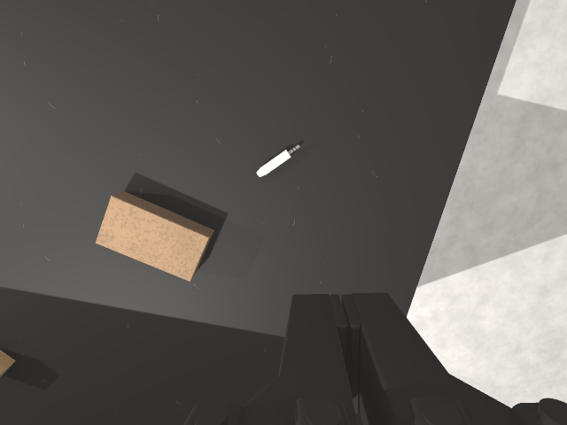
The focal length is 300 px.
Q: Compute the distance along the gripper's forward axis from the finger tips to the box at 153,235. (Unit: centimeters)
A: 22.9 centimeters
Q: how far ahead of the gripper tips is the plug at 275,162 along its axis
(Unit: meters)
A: 0.251 meters
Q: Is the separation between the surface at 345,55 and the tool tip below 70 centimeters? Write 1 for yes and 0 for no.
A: 1
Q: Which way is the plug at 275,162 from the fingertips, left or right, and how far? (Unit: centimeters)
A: Left 3.3 centimeters
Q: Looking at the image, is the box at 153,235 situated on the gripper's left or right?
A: Left
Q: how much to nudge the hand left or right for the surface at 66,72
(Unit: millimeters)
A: Left 244 millimeters
